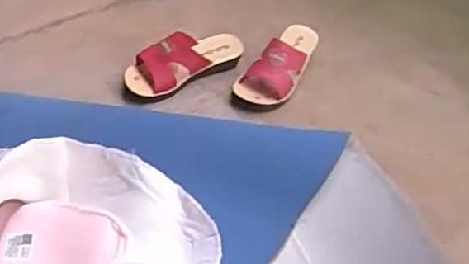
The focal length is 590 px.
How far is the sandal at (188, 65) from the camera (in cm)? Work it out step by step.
Opposite edges: (124, 89), (237, 37)
True size ≈ 21.3 cm
Size in pixels = √((237 − 124)² + (89 − 37)²) = 124 px
Distance from the camera = focal length × true size / size in pixels = 590 × 21.3 / 124 = 101.3 cm
